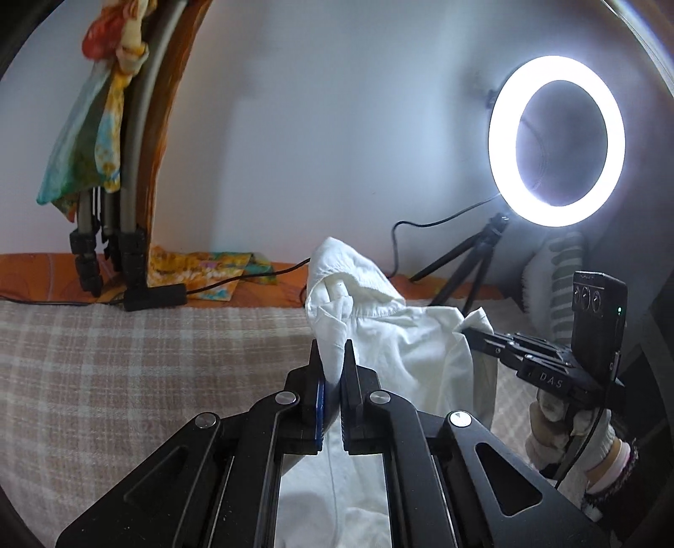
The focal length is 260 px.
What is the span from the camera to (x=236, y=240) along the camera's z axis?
0.298 metres

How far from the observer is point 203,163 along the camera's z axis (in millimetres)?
219

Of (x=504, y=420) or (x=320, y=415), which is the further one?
(x=504, y=420)

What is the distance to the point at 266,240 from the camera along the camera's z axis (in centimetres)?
31.6

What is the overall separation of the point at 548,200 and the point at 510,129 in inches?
5.68

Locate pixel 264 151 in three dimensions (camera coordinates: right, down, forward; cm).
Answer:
(-7.0, -13.1, 23.7)

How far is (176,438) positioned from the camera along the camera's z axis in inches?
2.03

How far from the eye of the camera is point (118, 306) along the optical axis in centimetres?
19.2

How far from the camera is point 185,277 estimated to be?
0.253 m

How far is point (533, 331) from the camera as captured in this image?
595mm

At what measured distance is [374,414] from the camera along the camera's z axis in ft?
0.233

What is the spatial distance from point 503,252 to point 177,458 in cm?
72.9

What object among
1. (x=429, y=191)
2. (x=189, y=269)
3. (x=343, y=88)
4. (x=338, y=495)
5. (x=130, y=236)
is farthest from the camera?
(x=429, y=191)

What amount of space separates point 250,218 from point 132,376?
0.699 feet

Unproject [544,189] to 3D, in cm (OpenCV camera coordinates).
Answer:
(32.0, -13.6, 27.7)

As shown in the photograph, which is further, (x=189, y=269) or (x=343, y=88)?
(x=189, y=269)

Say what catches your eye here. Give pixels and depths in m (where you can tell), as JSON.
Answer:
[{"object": "lit ring light", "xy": [556, 141]}, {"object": "pink-and-cream checked blanket", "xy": [127, 363], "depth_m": 0.162}, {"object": "striped pillow", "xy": [560, 274]}, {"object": "small white collared shirt", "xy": [392, 337]}]

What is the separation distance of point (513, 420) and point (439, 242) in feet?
1.121
